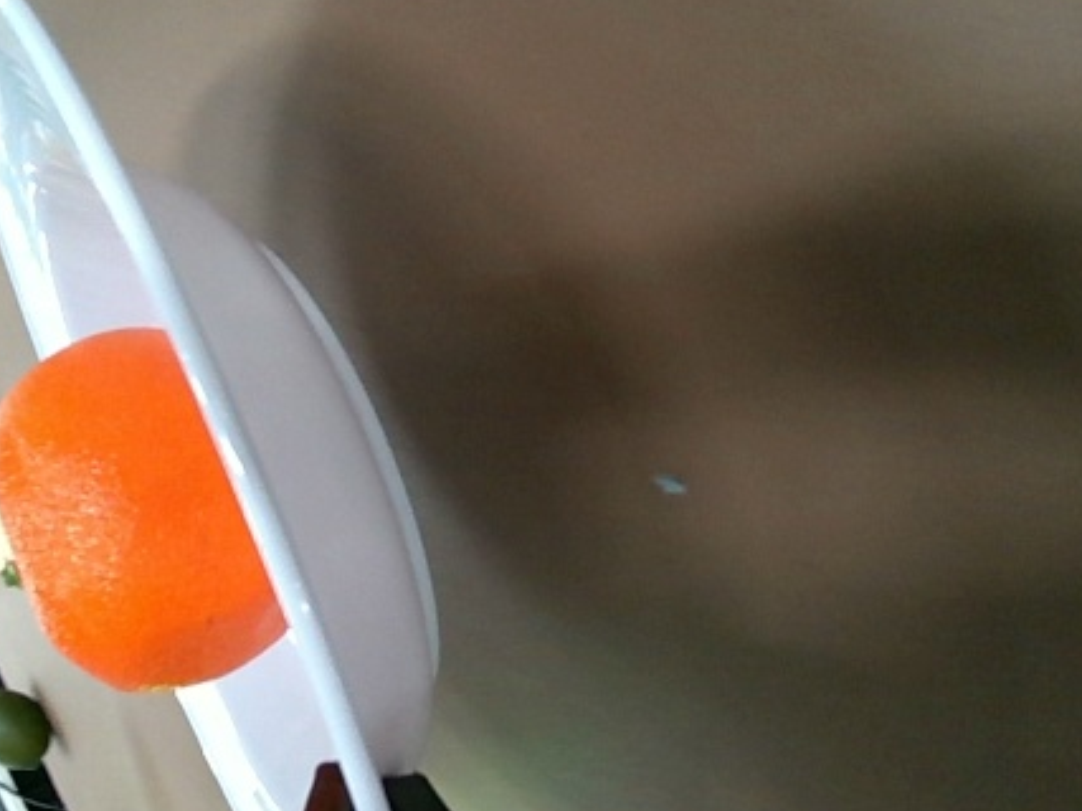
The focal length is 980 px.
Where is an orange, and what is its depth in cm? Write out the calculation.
Location: (133, 543)
Edge pixels: (55, 357), (188, 683)
Size in pixels = sqrt((188 - 55)^2 + (683 - 357)^2) = 352 px
Actual size: about 6.7 cm
Depth = focal length * actual size / size in pixels = 980 * 6.7 / 352 = 18.7 cm
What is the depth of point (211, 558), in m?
0.175
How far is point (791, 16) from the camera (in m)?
0.134
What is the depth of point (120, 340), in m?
0.190
